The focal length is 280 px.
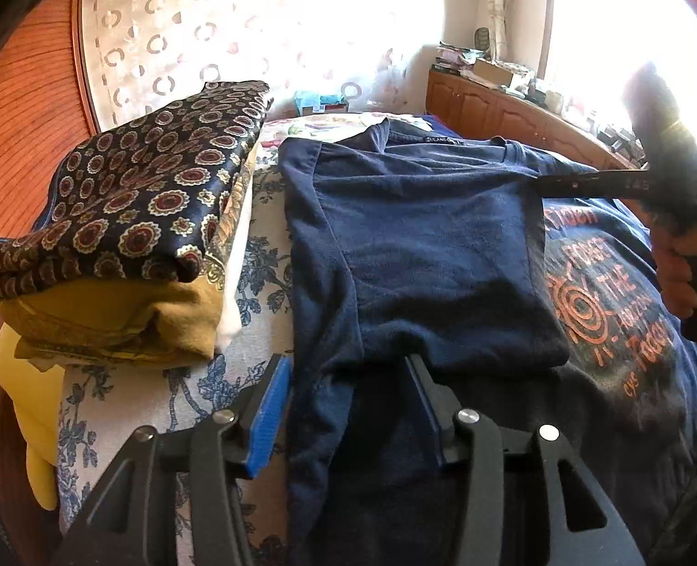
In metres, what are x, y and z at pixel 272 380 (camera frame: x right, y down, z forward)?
(-0.027, 0.034, 0.093)

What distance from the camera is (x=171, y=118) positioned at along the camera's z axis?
5.58 inches

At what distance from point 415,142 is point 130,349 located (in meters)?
0.316

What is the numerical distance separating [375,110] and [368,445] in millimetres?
2130

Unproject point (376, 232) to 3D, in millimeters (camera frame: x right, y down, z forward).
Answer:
(16, -30, 163)

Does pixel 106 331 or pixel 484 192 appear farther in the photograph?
pixel 484 192

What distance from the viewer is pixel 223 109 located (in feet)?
0.503

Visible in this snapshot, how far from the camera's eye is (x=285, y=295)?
14.9 centimetres

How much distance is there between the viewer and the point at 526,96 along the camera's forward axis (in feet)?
3.813

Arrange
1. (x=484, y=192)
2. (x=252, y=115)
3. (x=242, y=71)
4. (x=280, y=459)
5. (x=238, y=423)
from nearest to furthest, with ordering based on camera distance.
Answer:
(x=238, y=423) → (x=280, y=459) → (x=252, y=115) → (x=484, y=192) → (x=242, y=71)

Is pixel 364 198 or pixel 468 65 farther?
pixel 468 65

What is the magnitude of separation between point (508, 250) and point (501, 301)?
40 mm

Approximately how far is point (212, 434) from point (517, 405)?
12.0 centimetres

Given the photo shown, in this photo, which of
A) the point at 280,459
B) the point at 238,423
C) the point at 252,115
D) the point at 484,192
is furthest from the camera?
the point at 484,192

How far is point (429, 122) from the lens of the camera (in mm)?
1216

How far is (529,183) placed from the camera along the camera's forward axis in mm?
185

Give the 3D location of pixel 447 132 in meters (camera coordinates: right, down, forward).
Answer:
(0.459, -0.704, 1.127)

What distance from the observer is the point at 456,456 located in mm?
60

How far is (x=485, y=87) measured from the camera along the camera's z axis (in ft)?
4.133

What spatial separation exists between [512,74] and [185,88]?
1959 mm

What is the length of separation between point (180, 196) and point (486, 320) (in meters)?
0.140

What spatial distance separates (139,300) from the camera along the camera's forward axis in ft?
0.285
